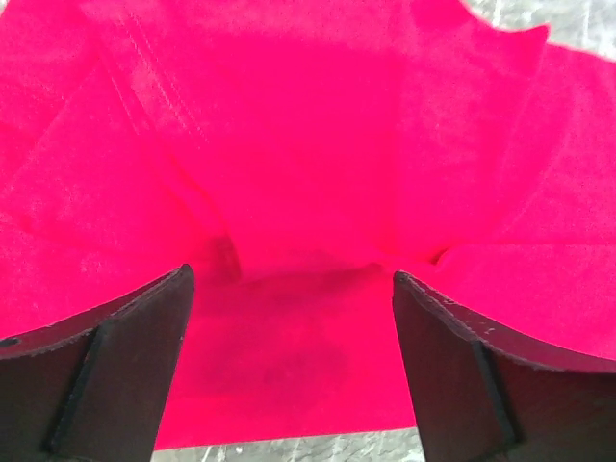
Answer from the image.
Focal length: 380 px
Query: Quick sanity check: is the cloth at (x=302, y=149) closer than 6 centimeters to the end effector tips? Answer yes or no.
Result: no
